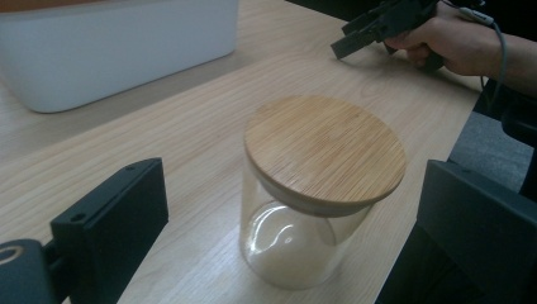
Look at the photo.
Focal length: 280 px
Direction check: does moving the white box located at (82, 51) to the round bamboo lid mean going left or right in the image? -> Right.
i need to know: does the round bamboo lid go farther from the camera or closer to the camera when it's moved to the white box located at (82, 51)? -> Farther.
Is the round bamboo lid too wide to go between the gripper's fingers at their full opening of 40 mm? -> Yes.
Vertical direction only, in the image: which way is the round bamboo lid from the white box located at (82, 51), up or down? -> Down.
